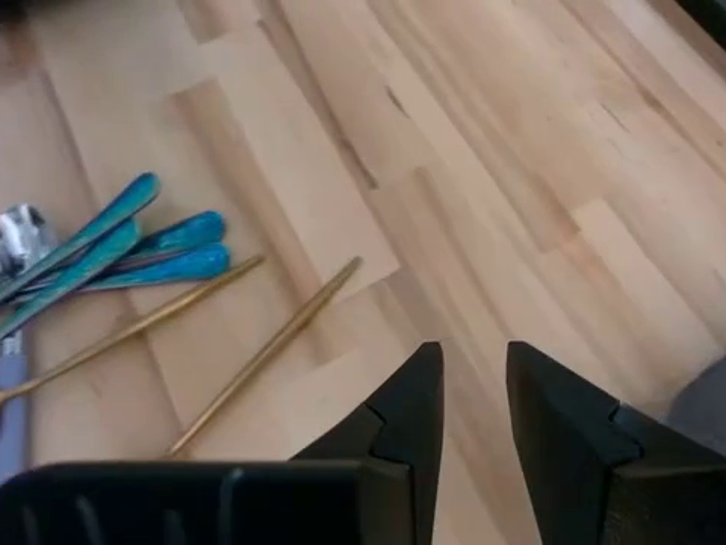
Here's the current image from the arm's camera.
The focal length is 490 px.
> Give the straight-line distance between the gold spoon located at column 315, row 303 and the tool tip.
Estimated at 165 mm.
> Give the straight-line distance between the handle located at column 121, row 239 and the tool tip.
Estimated at 238 mm.
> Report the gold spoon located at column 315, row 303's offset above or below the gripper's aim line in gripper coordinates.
Move the gripper 48 mm down.
